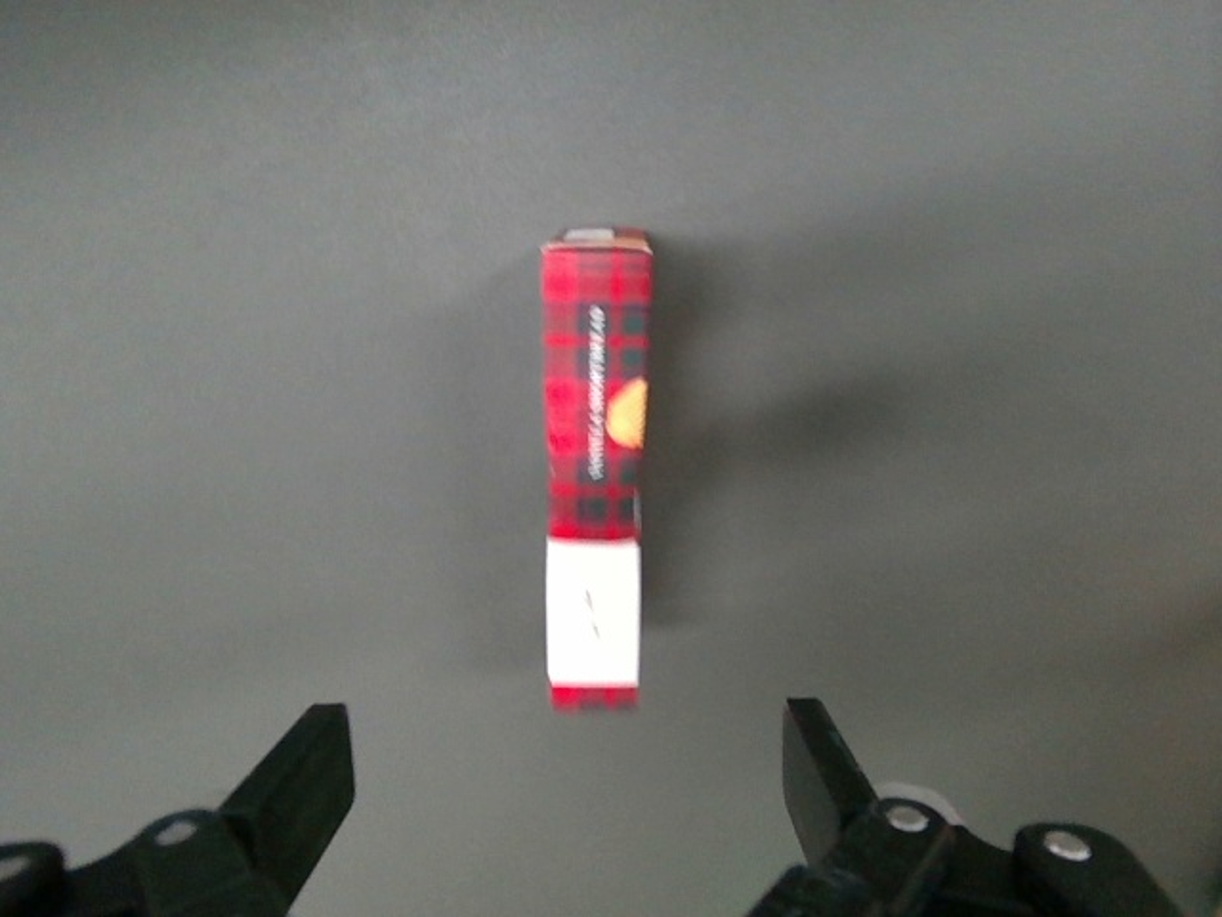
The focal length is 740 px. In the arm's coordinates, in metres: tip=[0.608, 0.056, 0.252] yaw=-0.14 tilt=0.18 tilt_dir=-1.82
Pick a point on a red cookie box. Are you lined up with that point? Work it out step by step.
Red cookie box: at (596, 469)
Where the gripper would land: (591, 474)
Offset right in the image ≈ 0.002 m
Offset up in the image ≈ 0.002 m
Image right, in the arm's axes = (cos(yaw), sin(yaw)) = (cos(-0.14), sin(-0.14)) = (0.990, -0.140)
Image up, in the arm's axes = (-sin(yaw), cos(yaw)) = (0.140, 0.990)
Move = offset right * image right + offset up * image up = 0.002 * (0.990, -0.140) + 0.002 * (0.140, 0.990) = (0.002, 0.002) m
New position = tip + move = (0.608, 0.056) + (0.002, 0.002) = (0.610, 0.058) m
Distance to move = sqrt(0.002^2 + 0.002^2) = 0.003 m
Lined up (within 0.02 m)? 0.003 < 0.02, so yes
